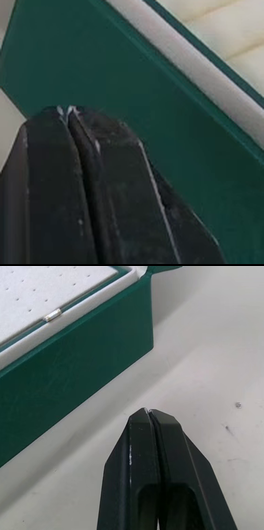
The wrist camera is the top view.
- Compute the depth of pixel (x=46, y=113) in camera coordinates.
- 8.5cm.
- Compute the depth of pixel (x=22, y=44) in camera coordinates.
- 14.9cm.
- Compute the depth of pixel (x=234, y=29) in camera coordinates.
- 14.3cm.
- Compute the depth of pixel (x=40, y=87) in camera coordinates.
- 15.2cm.
